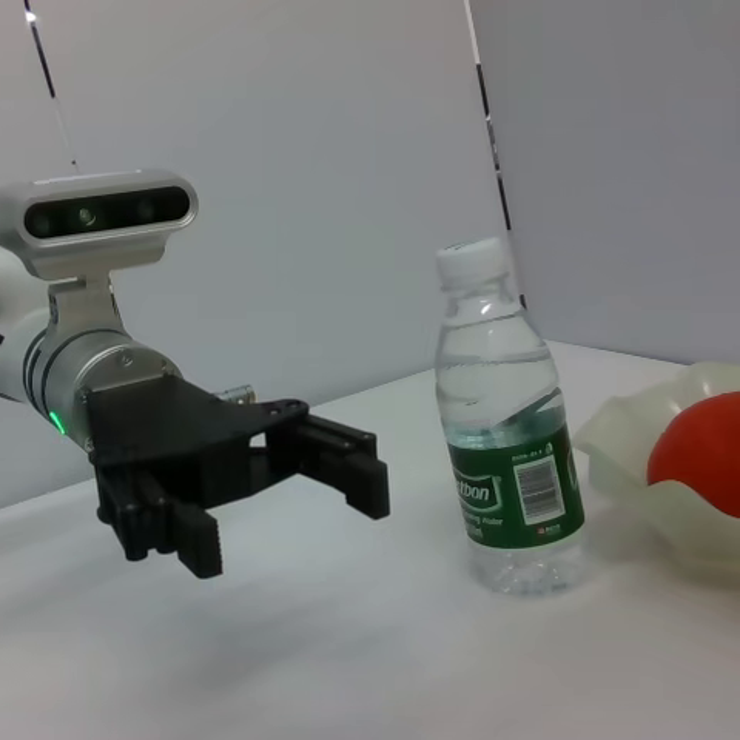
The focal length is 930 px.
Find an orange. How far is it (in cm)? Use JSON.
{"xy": [697, 454], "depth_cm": 46.6}
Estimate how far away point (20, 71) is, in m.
0.831
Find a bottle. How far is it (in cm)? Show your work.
Pixel: (509, 464)
Edges: (466, 245), (542, 593)
Span in the image = √((542 - 466)² + (593 - 245)²) = 356 px
Physical span ≈ 17.7 cm
Depth = focal length × physical span / span in the image = 930 × 17.7 / 356 = 46.2 cm
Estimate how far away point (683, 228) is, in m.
0.730
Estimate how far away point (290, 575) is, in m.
0.567
